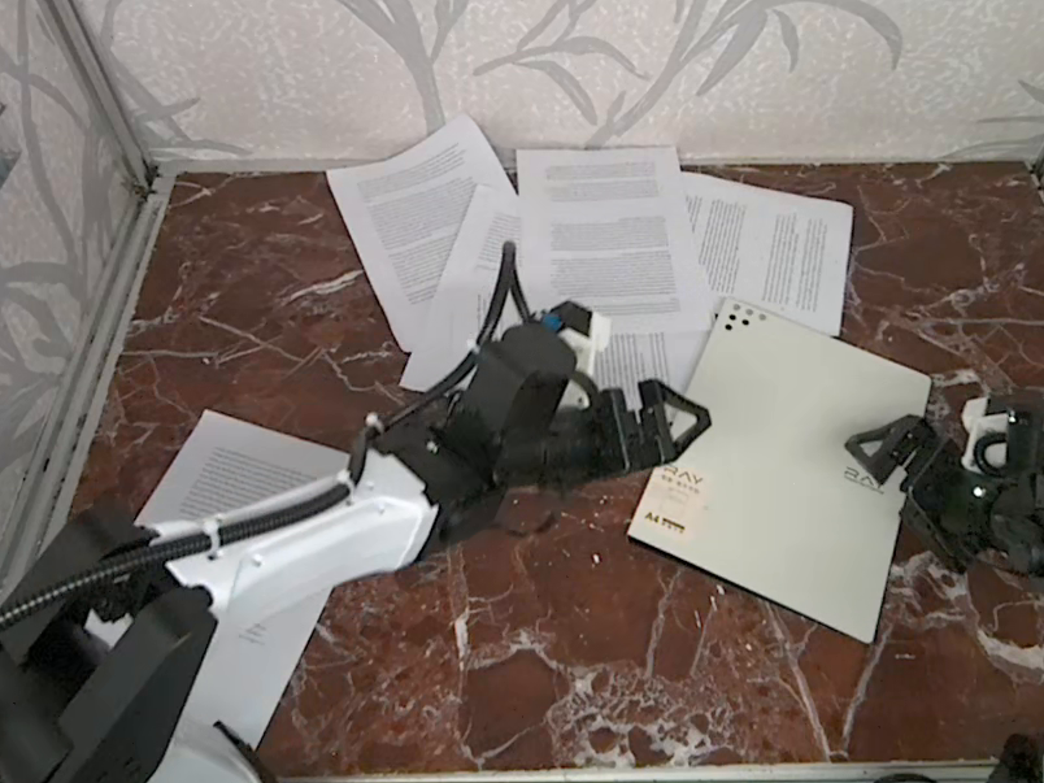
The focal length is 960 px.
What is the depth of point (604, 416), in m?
0.742
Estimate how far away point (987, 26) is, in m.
1.127
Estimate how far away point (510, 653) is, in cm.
85.9
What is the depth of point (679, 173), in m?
1.237
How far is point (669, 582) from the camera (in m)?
0.897
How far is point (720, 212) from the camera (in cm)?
119.6
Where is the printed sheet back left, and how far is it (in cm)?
(412, 198), 121.5 cm
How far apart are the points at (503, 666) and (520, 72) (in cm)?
67.2
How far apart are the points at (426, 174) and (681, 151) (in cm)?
33.5
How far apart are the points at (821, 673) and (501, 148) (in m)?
0.716
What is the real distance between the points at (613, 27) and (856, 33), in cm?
29.0
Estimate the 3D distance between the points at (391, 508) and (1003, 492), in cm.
49.8
